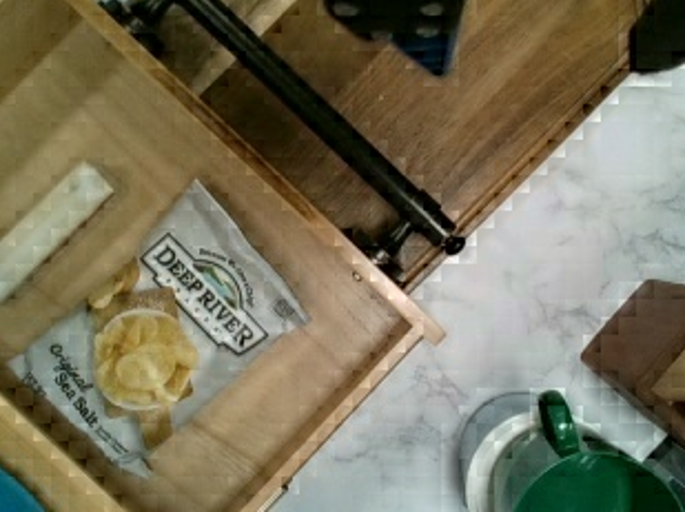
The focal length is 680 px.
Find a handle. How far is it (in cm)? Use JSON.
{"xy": [557, 426], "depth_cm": 40.6}
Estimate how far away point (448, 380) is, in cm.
55.2
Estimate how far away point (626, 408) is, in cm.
55.6
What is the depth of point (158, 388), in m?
0.473
